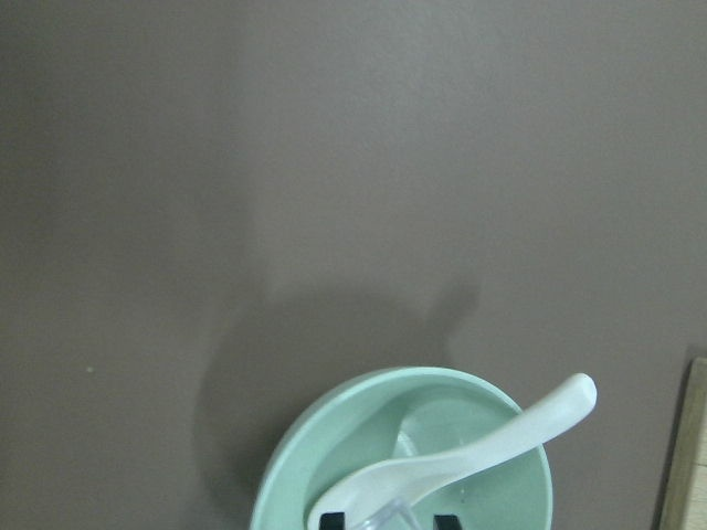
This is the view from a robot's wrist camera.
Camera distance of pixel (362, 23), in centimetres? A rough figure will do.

26cm

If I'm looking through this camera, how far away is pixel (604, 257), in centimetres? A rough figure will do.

31cm

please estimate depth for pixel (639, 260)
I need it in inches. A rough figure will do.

12in

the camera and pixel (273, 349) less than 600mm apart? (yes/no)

yes

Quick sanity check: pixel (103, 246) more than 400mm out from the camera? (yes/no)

no

